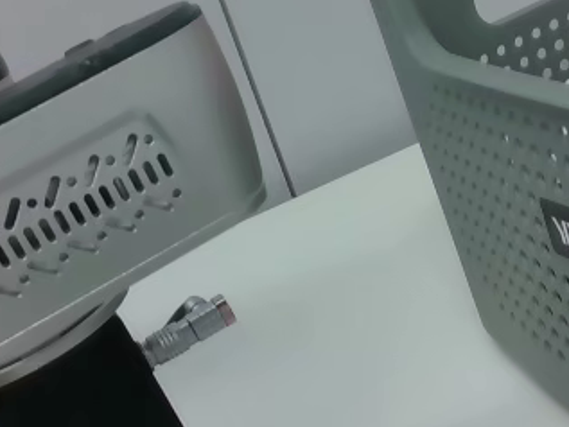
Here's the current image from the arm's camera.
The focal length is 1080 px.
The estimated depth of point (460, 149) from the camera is 42.3 cm.
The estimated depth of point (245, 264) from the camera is 68.8 cm.
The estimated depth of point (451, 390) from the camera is 48.7 cm.
